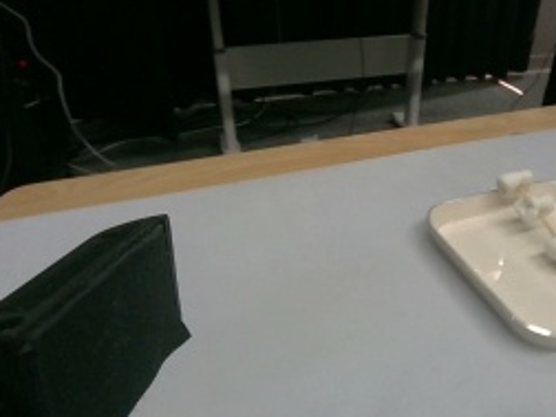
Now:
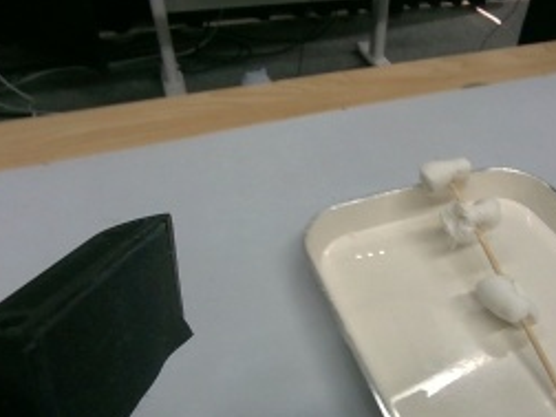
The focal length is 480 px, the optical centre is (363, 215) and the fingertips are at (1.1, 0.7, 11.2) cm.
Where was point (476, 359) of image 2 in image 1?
[549, 289]
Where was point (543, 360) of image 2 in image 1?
out of view
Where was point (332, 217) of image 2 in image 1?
[444, 208]
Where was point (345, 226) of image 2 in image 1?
[451, 215]
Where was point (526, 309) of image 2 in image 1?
out of view
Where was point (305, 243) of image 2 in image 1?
[430, 222]
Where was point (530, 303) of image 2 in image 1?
out of view
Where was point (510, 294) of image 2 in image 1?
out of view
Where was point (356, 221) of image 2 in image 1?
[457, 213]
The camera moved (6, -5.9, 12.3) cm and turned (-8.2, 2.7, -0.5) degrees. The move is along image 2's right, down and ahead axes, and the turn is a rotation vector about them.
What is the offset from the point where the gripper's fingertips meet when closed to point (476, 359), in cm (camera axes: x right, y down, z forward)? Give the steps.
In image 1: (549, 289)
Lens distortion: small
Corrected for the turn = (549, 289) rotated by (8.2, -2.7, 0.5) degrees = (521, 221)
Disparity in y = 221 - 359 = -138 px
Pixels from centre = 221 - 215 = 6 px
Depth = (focal length · move down - pixels from centre · move ahead) / disparity = (480 · (-5.9) - 6 · 12.3) / (-138) = (-2832 - 73.8) / (-138) = -2905.8 / (-138) = 21.1 cm
Right of the camera = (x - centre x) · depth / focal length = (476 - 363) · 21.1 / 480 = 5.0 cm
Down from the camera = (y - centre y) · depth / focal length = (359 - 215) · 21.1 / 480 = 6.3 cm
From the fingertips = (right, down, depth) - fingertips = (5.0, 6.3, 21.1) - (1.1, 0.7, 11.2) = (3.9, 5.6, 9.9) cm
If I closed now, would that point be between the fingertips? no
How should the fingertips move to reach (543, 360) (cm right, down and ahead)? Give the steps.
In image 1: out of view, so can't triangulate
Estimated depth ≈ 20.7 cm
Right of the camera = (x - centre x) · depth / focal length = (543 - 363) · 20.7 / 480 = 7.8 cm
Down from the camera = (y - centre y) · depth / focal length = (360 - 215) · 20.7 / 480 = 6.3 cm
From the fingertips = (right, down, depth) - fingertips = (7.8, 6.3, 20.7) - (1.1, 0.7, 11.2) = (6.7, 5.6, 9.5) cm
If I closed now, would that point be between the fingertips? no
